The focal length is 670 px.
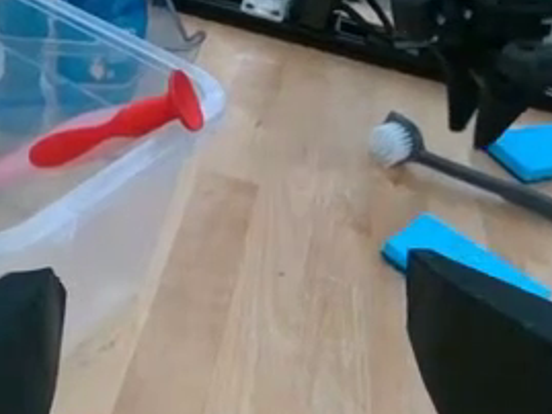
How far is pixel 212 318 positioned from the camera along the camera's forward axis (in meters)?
0.422

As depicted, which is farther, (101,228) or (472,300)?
(101,228)

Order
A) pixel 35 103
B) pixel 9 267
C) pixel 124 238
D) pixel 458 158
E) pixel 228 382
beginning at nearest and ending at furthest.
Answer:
1. pixel 9 267
2. pixel 124 238
3. pixel 228 382
4. pixel 35 103
5. pixel 458 158

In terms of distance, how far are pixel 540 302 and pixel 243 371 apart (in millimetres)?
322

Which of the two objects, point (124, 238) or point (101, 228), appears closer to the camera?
point (101, 228)

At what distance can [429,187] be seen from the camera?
606 mm

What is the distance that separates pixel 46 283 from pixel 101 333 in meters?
0.311

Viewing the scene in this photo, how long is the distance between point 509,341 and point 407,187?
520 millimetres

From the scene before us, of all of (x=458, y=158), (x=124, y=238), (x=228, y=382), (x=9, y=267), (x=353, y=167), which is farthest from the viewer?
(x=458, y=158)

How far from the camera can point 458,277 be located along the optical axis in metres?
0.098

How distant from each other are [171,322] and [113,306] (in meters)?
0.037

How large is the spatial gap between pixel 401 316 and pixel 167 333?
0.162 metres

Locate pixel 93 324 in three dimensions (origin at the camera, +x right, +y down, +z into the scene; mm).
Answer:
(-107, 69, 380)

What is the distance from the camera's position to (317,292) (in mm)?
466

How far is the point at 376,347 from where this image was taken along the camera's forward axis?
0.444 m

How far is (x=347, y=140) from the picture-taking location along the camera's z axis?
0.631 m

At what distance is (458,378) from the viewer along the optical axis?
9.6 centimetres

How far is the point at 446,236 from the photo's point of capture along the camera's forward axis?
0.526 metres

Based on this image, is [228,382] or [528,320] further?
[228,382]

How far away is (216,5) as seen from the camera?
76.0 cm

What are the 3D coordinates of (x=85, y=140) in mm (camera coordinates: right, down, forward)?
(-94, -33, 315)

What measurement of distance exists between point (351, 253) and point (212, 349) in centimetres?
14.9

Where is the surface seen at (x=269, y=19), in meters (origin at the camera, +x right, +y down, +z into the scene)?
(-0.009, -0.216, 0.759)
